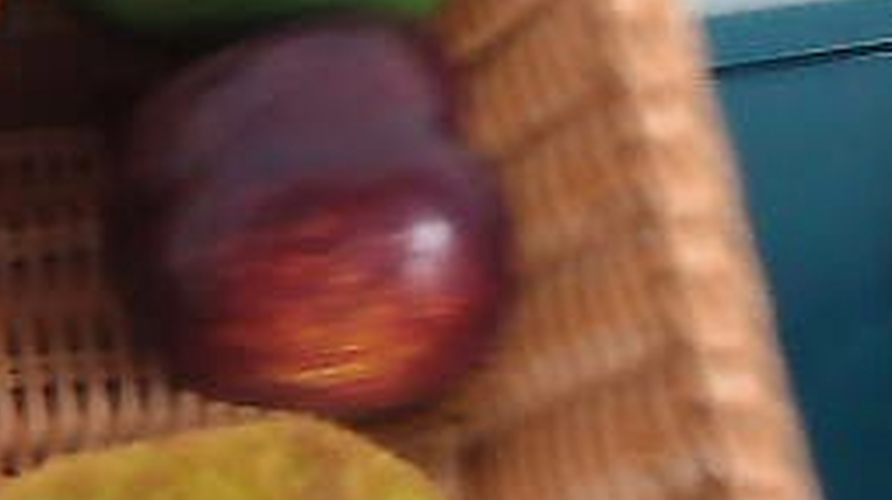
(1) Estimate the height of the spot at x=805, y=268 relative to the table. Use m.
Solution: 0.000 metres
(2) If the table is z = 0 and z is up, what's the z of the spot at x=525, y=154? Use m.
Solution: 0.041 metres
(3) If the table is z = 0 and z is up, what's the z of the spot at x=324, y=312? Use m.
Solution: 0.060 metres
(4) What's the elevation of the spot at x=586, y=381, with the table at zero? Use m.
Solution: 0.042 metres
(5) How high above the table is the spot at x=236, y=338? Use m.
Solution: 0.052 metres
